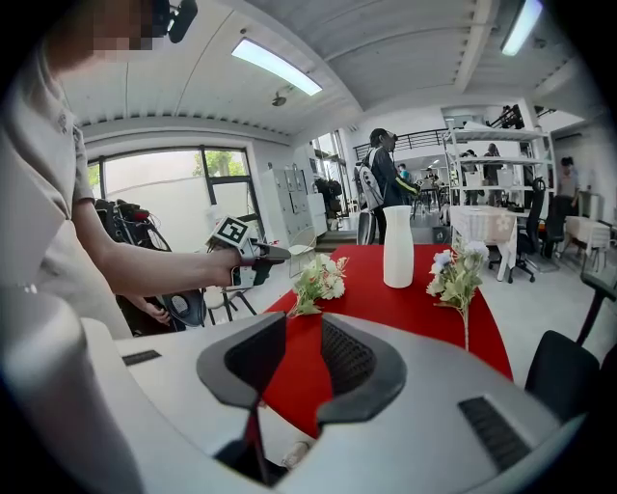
In three-dimensional space, how far apart are the point at 185,226 and the point at 237,213? Answer in a sentence.
Answer:
From the point at 185,226 to the point at 237,213 it is 102 cm.
From the camera, how far is the point at 289,244? Answer in a sentence.
Answer:
The distance from the camera to the point at 289,244 is 283 cm.
Next: the point at 262,169 or the point at 401,310, which is closer to the camera? Answer in a sentence.
Answer:
Comparing the point at 262,169 and the point at 401,310, the smaller distance from the camera belongs to the point at 401,310.
In this picture, how far from the camera is the point at 237,213? Answer in a sentence.
Answer:
The point at 237,213 has a depth from the camera of 277 cm.
From the camera's point of view, is the point at 293,329 more than 46 cm away? (Y/N)
Answer:
N
